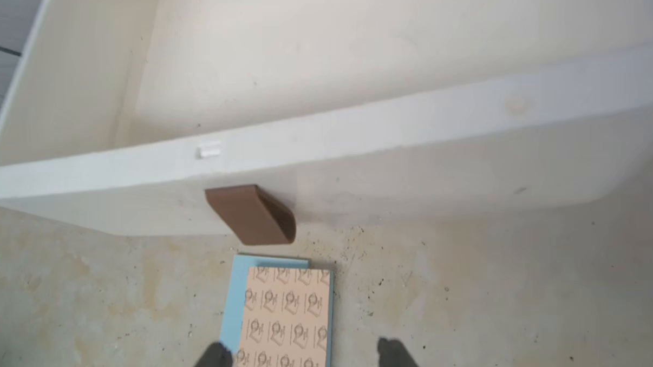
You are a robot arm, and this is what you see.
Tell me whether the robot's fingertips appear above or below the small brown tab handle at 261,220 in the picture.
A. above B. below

B. below

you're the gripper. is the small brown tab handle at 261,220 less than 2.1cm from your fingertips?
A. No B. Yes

A. No

